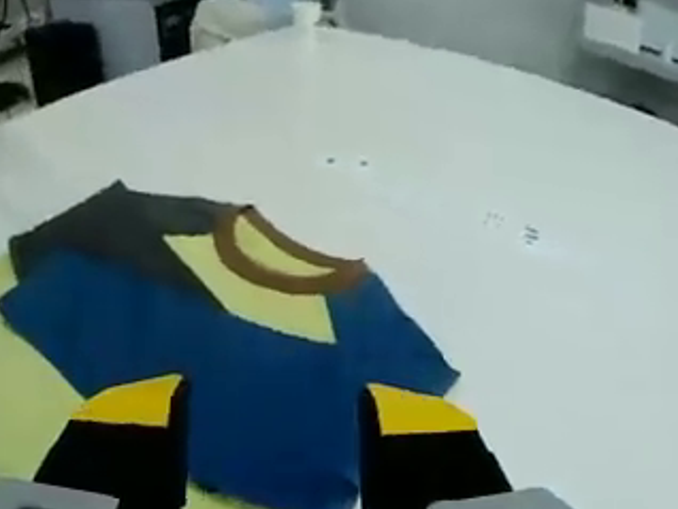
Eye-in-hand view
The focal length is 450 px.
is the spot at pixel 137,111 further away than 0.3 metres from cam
yes
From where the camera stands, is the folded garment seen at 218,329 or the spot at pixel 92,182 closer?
the folded garment seen at 218,329
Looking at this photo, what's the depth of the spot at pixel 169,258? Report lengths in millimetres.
352 millimetres
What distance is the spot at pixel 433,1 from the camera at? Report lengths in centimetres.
229.8 centimetres
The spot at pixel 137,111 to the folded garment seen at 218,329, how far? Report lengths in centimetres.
42.8 centimetres
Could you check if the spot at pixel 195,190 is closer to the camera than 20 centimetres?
no
